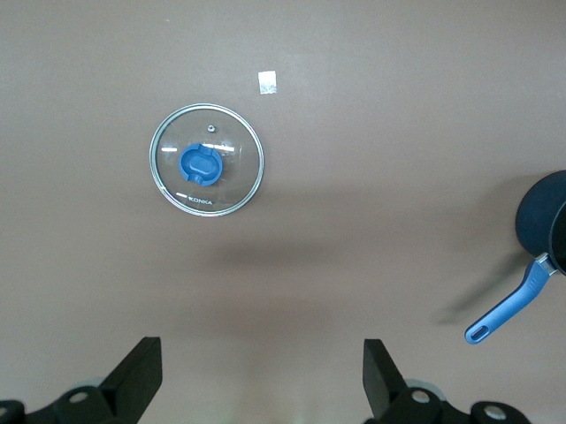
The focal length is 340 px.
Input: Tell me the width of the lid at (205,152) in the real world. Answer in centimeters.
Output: Approximately 17.1 centimeters.
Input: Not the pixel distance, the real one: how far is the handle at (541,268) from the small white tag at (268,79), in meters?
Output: Around 0.503 meters, point to point.
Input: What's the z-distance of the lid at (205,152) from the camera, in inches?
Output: That's 18.8 inches.
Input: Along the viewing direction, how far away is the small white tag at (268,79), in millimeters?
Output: 501 millimeters, roughly.
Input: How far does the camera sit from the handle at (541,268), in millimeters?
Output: About 518 millimeters from the camera.
